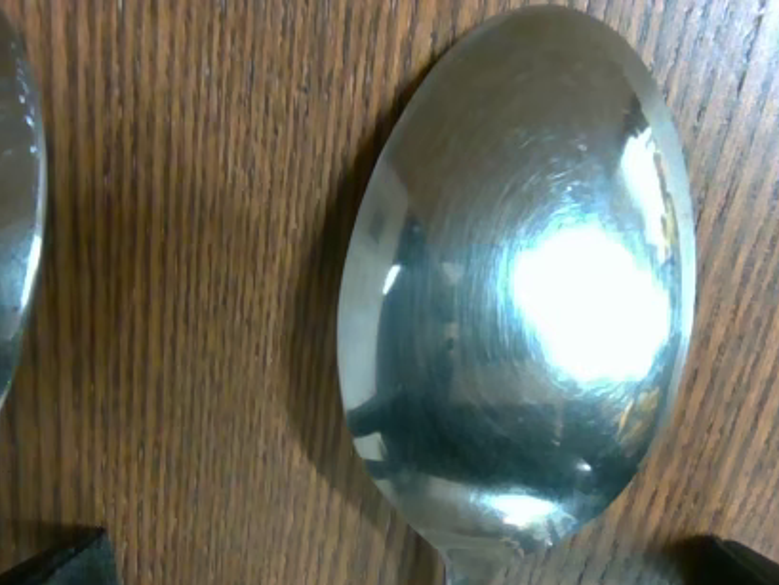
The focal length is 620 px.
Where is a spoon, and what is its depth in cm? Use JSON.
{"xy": [519, 286], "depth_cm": 7.1}
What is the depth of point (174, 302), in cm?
8.3
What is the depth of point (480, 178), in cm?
6.9
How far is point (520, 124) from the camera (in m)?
0.068
